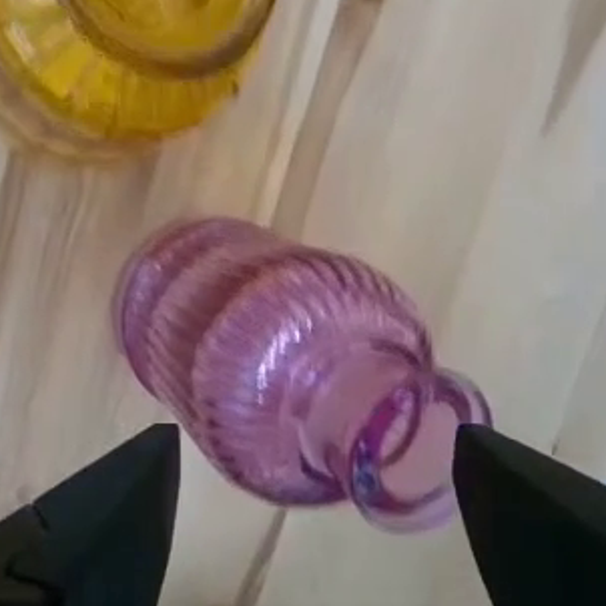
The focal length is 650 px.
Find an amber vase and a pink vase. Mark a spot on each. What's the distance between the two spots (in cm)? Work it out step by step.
Amber vase: at (119, 47), depth ≈ 9.6 cm
Pink vase: at (293, 384), depth ≈ 13.0 cm
Difference in the image plane ≈ 5.9 cm
Depth difference = 13.0 - 9.6 = 3.4 cm
Total distance = √(difference in the image plane² + depth difference²) = √(5.9² + 3.4²) = 6.8 cm
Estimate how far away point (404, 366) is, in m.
0.12
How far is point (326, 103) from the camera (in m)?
0.23
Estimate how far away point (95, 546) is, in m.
0.07
